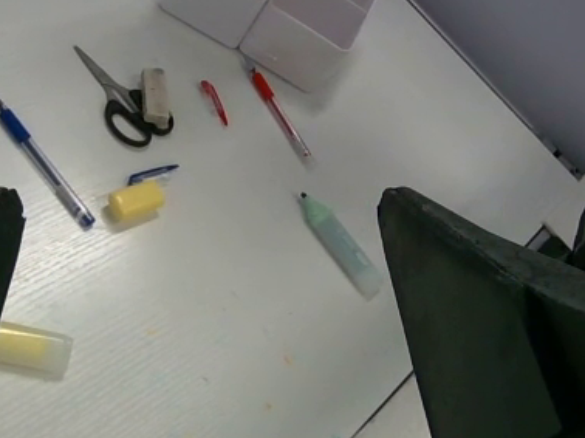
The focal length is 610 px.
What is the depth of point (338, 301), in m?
0.50
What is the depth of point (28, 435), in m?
0.35
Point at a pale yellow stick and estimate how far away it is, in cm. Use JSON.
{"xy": [30, 349], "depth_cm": 36.9}
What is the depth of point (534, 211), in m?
0.68
